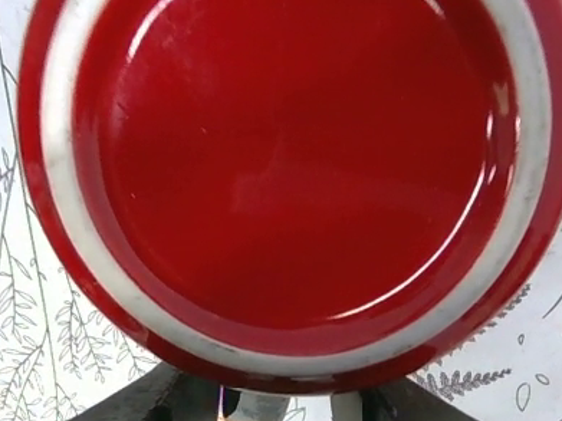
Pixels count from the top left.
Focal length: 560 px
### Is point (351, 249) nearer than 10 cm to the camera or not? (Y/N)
Y.

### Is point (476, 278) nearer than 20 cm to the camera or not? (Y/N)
Y.

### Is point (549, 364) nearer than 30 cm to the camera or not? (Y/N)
Y.

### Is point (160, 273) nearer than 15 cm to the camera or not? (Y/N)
Y.

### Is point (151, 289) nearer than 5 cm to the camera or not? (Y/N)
N.

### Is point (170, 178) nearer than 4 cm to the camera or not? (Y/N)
N.

